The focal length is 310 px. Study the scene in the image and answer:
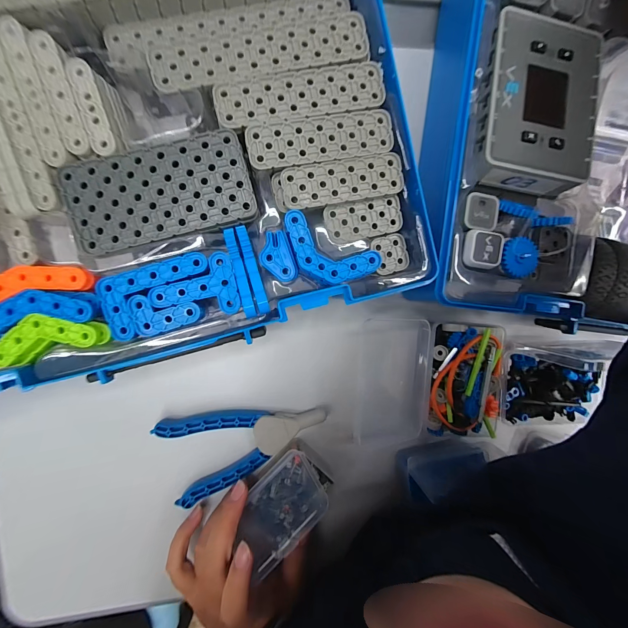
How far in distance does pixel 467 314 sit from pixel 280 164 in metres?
0.211

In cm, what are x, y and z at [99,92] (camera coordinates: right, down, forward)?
(-11.8, -12.2, 17.1)

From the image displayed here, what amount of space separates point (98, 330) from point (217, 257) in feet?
0.264

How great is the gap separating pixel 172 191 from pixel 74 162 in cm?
5.4

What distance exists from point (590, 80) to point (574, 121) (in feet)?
0.112

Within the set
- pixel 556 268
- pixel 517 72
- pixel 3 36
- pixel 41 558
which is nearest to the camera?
pixel 3 36

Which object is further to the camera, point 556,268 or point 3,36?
point 556,268

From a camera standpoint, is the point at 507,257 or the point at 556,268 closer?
the point at 507,257

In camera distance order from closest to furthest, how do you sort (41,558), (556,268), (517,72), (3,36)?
1. (3,36)
2. (517,72)
3. (556,268)
4. (41,558)

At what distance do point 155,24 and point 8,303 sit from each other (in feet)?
0.600

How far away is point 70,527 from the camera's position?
0.923 ft

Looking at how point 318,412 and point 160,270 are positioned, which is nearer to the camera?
point 160,270

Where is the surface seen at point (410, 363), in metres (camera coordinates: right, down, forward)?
(0.084, 0.043, 0.266)

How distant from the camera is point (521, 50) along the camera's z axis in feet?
0.640

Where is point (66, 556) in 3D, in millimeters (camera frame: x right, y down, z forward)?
(-223, 219, 275)

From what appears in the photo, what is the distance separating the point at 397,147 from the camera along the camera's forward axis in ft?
0.631

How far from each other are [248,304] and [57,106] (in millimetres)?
146

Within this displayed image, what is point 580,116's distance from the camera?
0.202 metres

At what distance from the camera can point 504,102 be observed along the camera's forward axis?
19.4 centimetres

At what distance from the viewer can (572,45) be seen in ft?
0.655

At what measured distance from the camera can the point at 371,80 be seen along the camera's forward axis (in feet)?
0.619

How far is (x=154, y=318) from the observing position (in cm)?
18.3

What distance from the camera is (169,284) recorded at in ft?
0.597
